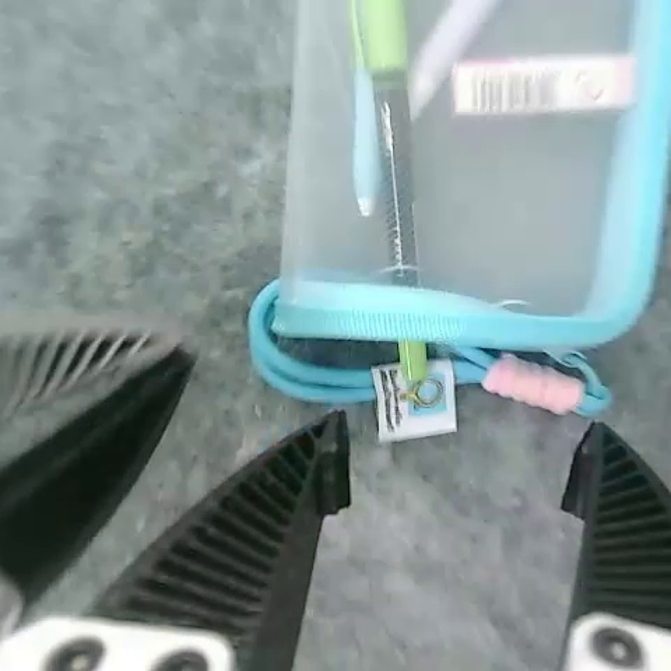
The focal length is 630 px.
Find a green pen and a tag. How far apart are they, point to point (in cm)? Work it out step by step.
Green pen: pixel (378, 20), depth ≈ 22.0 cm
Tag: pixel (421, 411), depth ≈ 24.0 cm
Offset across the image ≈ 14.0 cm
Depth offset = 24.0 − 22.0 = 2.0 cm
Total distance = √(offset across the image² + depth offset²) = √(14.0² + 2.0²) = 14.1 cm
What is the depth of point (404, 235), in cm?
23.1
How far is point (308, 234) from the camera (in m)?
0.229
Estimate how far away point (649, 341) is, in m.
0.244
